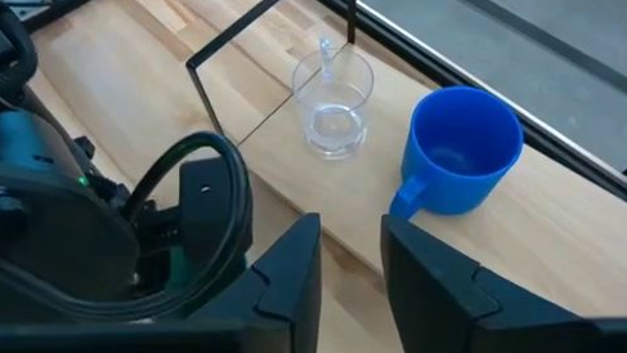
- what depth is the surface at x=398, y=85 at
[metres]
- 0.462 metres.
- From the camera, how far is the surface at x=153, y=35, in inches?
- 22.9 inches.
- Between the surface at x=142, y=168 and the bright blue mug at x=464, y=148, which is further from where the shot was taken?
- The surface at x=142, y=168.
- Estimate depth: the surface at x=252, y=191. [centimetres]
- 46.4 centimetres.
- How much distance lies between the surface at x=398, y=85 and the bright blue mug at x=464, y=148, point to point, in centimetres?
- 11.9 centimetres.
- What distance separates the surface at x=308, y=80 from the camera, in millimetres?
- 470 millimetres.
